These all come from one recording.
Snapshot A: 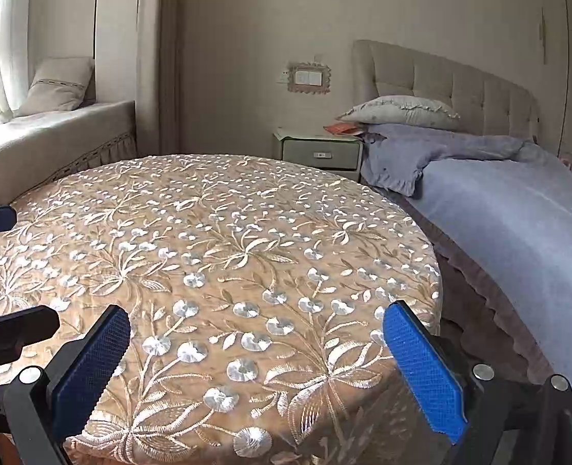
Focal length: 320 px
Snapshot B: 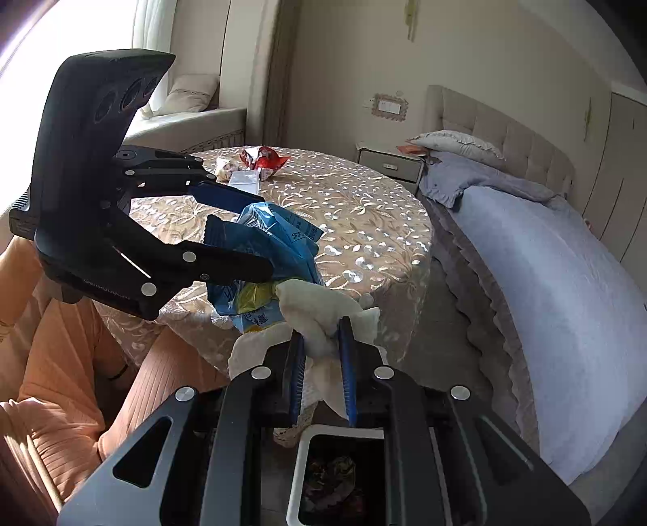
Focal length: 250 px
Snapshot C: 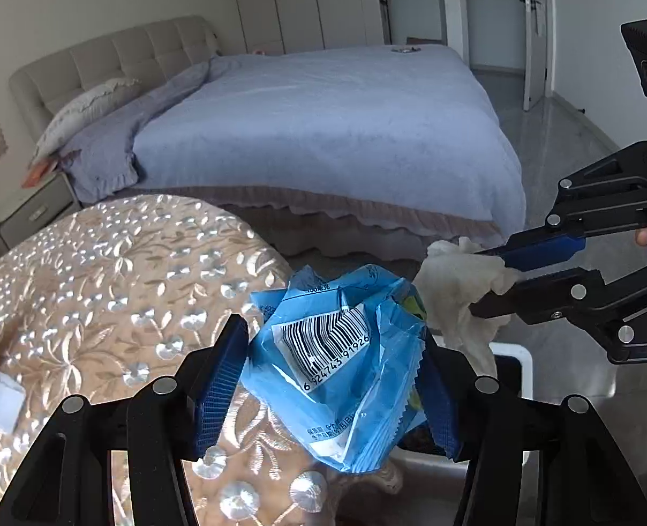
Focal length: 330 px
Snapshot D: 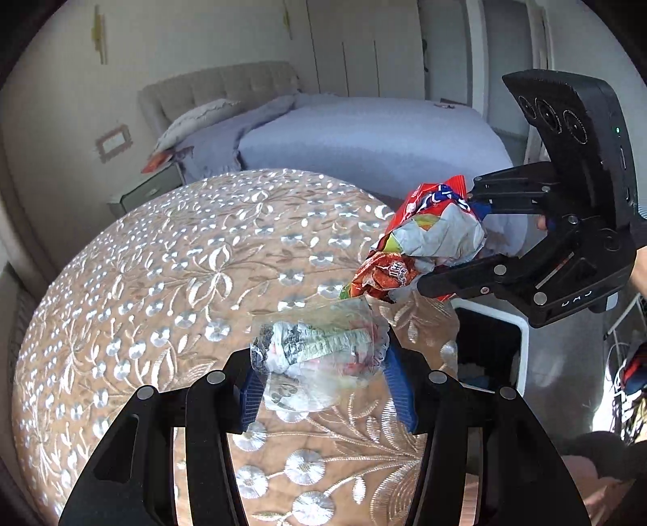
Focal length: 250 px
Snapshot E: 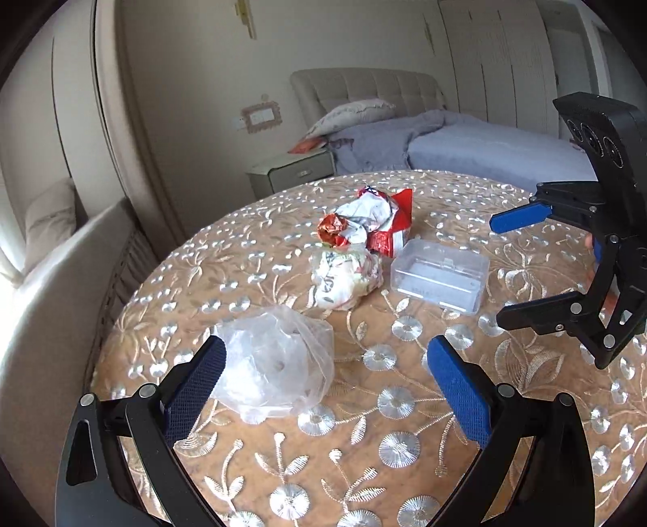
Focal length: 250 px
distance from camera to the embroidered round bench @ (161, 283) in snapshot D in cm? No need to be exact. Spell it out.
twenty-six centimetres
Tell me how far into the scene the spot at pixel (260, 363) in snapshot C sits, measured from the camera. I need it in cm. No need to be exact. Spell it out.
eleven centimetres
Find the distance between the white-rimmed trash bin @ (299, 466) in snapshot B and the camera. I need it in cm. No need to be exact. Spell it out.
thirty centimetres
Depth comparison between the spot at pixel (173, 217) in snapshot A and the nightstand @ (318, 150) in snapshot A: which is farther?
the nightstand @ (318, 150) in snapshot A
